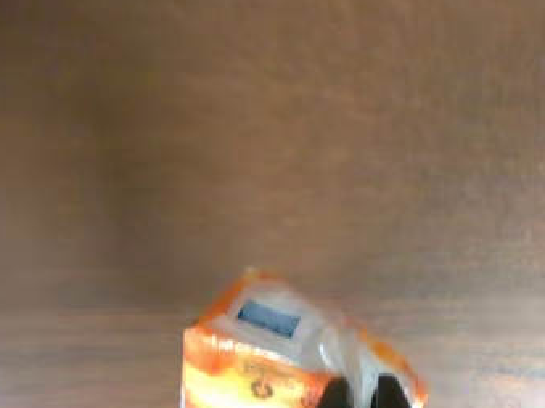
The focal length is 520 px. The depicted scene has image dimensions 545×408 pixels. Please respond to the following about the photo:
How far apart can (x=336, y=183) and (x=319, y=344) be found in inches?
4.14

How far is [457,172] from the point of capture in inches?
7.63

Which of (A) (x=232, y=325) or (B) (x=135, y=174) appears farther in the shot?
(B) (x=135, y=174)

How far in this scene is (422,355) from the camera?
199mm

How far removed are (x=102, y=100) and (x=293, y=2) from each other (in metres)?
0.075

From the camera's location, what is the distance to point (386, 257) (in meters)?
0.197

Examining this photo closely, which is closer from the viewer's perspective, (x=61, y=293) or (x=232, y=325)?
(x=232, y=325)

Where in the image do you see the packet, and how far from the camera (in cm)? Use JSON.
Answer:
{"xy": [246, 397], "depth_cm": 10.1}

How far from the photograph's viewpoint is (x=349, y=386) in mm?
88

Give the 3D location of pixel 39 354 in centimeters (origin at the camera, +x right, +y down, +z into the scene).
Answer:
(-8.1, 5.4, 20.1)

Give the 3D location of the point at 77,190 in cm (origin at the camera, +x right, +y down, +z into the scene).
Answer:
(-6.6, -0.5, 19.7)

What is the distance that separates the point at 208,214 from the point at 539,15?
14.7cm

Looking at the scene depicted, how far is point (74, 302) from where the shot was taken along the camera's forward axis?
20.0 cm

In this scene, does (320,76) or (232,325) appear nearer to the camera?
(232,325)

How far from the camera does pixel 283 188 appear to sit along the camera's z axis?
0.196 metres

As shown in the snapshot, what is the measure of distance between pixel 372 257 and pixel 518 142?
7.3 centimetres

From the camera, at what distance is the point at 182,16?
0.627 feet

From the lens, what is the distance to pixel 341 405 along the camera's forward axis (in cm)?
8.0
